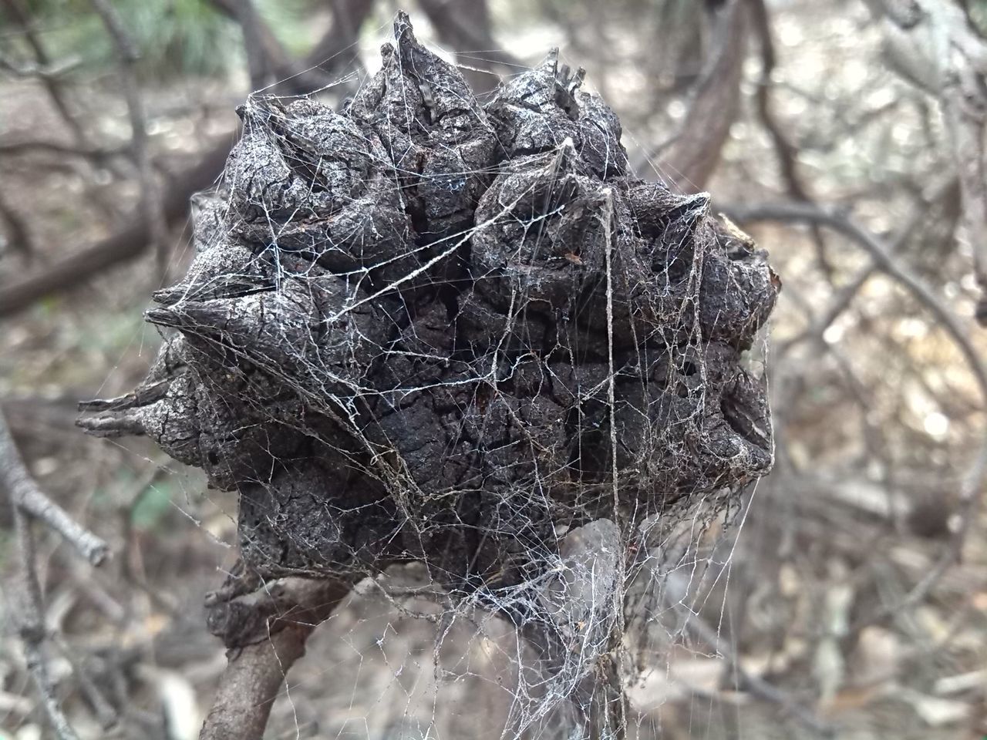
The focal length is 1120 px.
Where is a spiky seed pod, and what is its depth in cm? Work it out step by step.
Position in the image: (451, 330)
Opposite edges: (86, 408), (767, 314)
Apparent size = √((767 − 86)² + (408 − 314)²) = 687 px
Actual size ≈ 8.2 cm
Distance from the camera = focal length × actual size ÷ apparent size = 1120 × 8.2 ÷ 687 = 13.4 cm
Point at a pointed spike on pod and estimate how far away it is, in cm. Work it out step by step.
Position in the image: (197, 316)
Opposite edges: (144, 317), (250, 317)
Apparent size = 250 − 144 = 106 px
Actual size ≈ 1.1 cm
Distance from the camera = focal length × actual size ÷ apparent size = 1120 × 1.1 ÷ 106 = 11.6 cm
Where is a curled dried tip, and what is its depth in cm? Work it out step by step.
Position in the image: (129, 398)
Opposite edges: (79, 409), (166, 388)
Apparent size = √((166 − 79)² + (409 − 388)²) = 89 px
Actual size ≈ 1.1 cm
Distance from the camera = focal length × actual size ÷ apparent size = 1120 × 1.1 ÷ 89 = 13.8 cm
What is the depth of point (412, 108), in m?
0.138
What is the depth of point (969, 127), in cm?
18.0
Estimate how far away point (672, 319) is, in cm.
13.3
